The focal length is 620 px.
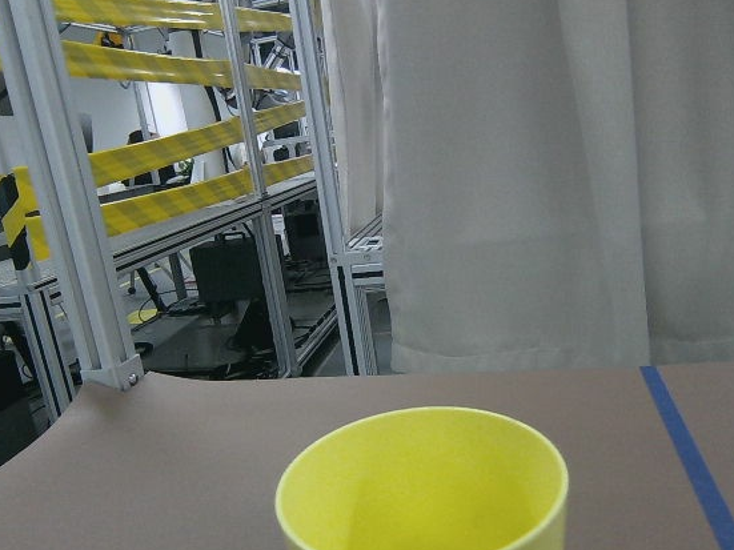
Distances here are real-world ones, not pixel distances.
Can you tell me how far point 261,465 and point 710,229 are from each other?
79.5 cm

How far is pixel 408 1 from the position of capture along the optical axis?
896mm

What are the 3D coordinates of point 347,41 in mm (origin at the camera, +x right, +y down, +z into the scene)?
(-37, -428, 1141)

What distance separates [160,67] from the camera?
1799 mm

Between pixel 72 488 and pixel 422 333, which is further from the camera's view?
pixel 422 333

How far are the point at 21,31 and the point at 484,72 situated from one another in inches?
25.46

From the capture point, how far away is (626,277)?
866 mm

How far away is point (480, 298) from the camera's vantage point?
3.222 ft

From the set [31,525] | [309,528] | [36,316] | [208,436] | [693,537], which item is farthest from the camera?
[36,316]

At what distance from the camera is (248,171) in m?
2.202

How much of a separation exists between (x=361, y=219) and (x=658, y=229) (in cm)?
54.5

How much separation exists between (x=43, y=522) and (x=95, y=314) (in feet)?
0.534

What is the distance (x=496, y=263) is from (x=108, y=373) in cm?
64.1

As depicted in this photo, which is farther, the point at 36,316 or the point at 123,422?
the point at 36,316

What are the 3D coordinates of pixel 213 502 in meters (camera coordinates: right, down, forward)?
(-0.081, 0.121, 0.326)

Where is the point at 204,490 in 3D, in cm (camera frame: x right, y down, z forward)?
(-8.9, 11.9, 33.9)

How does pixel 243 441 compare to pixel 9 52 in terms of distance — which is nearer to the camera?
pixel 243 441

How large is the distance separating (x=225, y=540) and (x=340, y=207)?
0.815 m

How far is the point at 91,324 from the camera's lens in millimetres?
460

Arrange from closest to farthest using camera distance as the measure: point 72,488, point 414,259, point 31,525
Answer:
1. point 31,525
2. point 72,488
3. point 414,259

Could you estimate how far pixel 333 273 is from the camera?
1.066 metres

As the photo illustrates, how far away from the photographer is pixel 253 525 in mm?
302

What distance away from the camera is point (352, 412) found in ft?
1.319
